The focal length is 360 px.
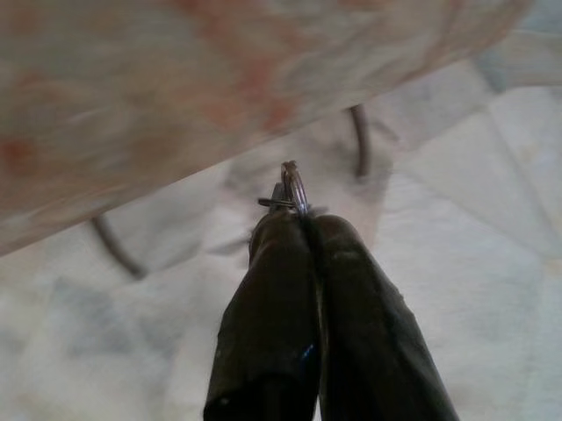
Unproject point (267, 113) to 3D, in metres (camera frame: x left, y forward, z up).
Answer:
(0.014, 0.395, 0.105)

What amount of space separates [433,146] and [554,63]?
14.46 inches

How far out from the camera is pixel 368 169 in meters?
0.748

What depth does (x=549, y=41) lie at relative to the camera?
827 mm

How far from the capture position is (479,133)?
782 millimetres

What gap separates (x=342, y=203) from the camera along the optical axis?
0.734 metres

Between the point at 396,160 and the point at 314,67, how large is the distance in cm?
45.5

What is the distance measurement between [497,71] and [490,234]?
0.385m

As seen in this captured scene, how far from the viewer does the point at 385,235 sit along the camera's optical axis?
0.732m

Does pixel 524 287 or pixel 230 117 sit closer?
pixel 230 117

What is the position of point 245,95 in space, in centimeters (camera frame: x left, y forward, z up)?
(3.3, 34.5, 11.0)

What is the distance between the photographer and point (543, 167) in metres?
0.774

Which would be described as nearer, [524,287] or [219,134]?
[219,134]

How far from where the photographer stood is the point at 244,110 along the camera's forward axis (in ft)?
1.209

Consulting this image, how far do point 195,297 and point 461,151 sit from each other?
646mm

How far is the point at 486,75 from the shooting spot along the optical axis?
2.661ft

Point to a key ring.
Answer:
(293,187)

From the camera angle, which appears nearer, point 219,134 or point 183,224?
point 219,134
